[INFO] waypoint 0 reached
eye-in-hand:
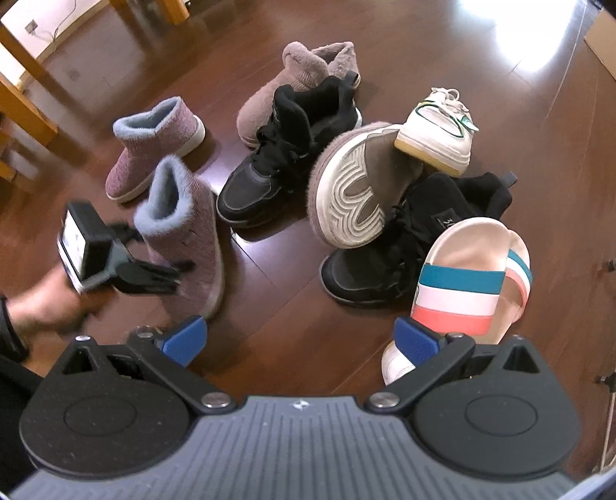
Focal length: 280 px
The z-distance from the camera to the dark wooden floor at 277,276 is 428 mm.
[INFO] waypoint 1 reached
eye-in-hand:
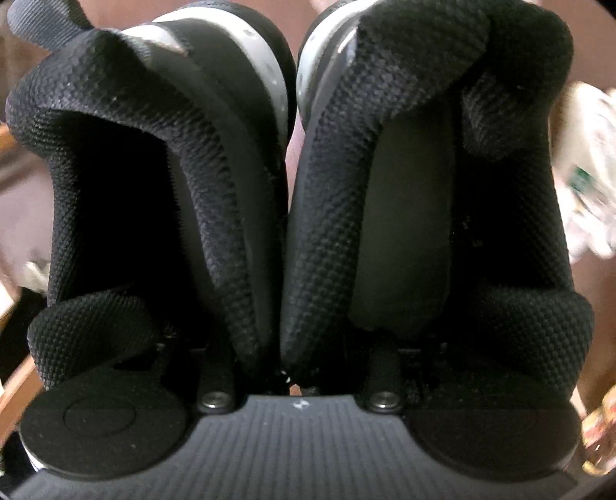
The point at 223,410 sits 55 mm from the camera.
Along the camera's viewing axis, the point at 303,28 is 292 mm out.
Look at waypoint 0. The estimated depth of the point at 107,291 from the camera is 291 mm.
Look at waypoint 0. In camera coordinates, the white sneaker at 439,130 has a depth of 281 mm.
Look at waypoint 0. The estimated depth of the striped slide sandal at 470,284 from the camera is 250 mm.
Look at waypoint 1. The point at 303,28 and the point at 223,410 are 398 mm apart.
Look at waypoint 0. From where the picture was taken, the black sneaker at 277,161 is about 373 mm away.
